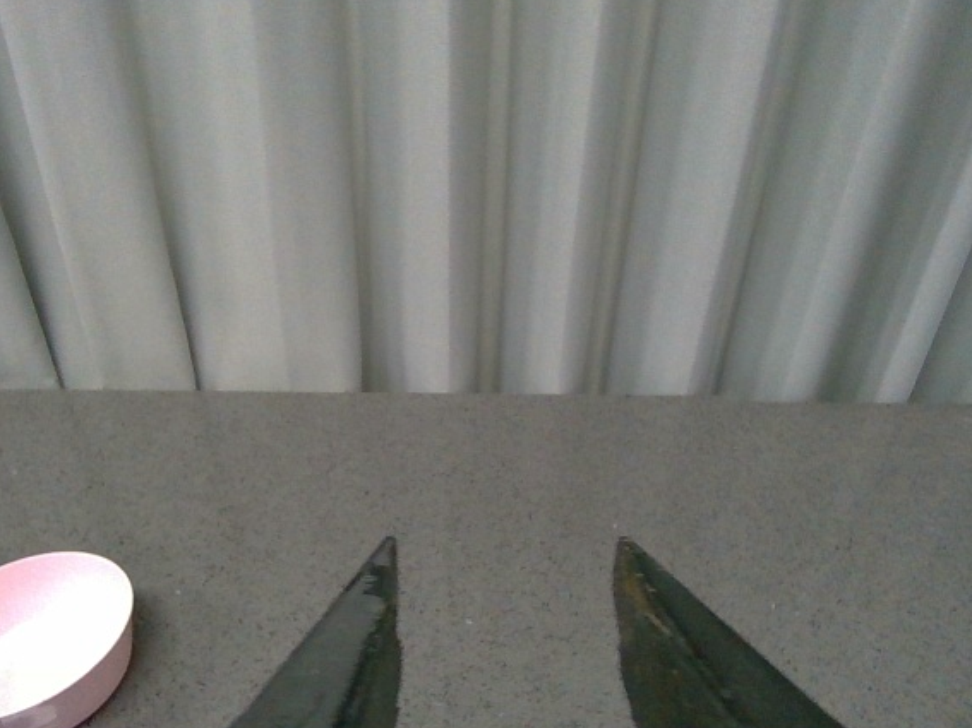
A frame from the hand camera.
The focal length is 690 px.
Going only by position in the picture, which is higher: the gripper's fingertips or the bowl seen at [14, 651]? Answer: In the picture, the gripper's fingertips appear higher than the bowl seen at [14, 651].
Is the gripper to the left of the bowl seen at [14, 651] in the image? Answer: nope
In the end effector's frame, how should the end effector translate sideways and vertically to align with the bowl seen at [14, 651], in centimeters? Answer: To line the gripper up with the bowl seen at [14, 651] in its own frame, it should move 27.3 centimeters to the left and 27.9 centimeters down.
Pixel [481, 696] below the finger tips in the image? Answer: Yep.
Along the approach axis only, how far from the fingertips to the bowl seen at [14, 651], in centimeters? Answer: Only counting the approach direction, the bowl seen at [14, 651] is forward of the fingertip plane by 21.1 centimeters.
